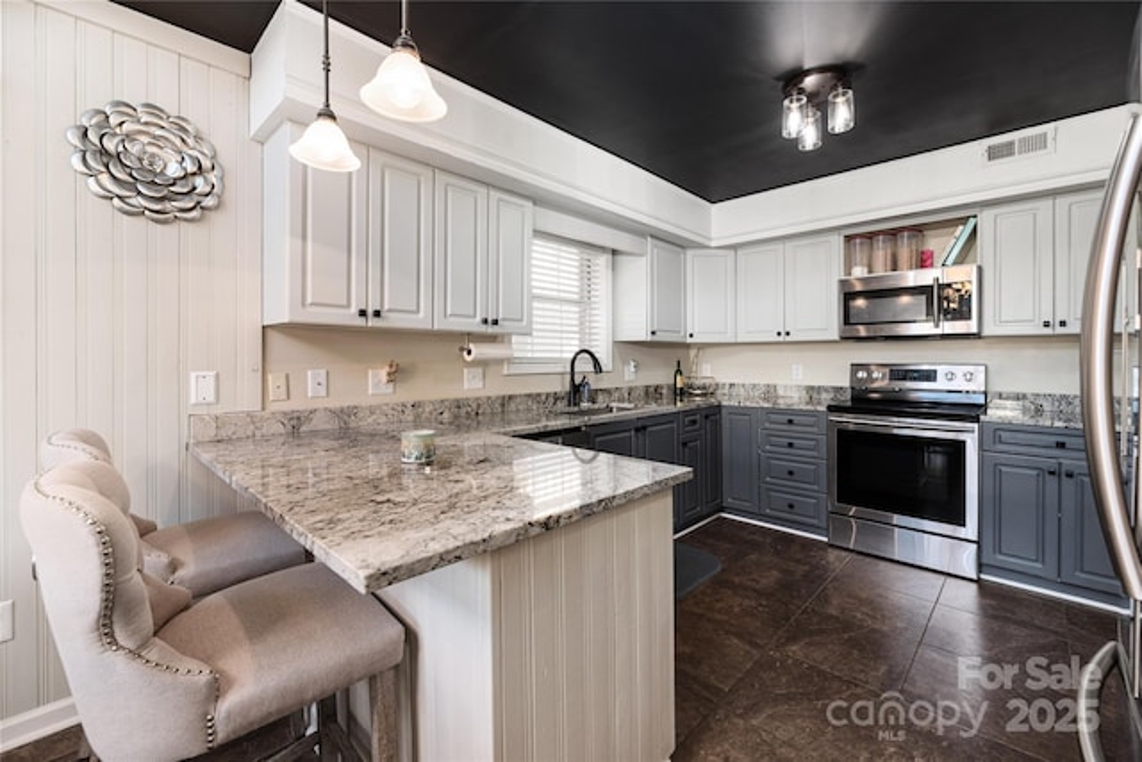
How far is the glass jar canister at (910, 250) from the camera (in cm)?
336.9
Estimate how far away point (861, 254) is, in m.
3.588
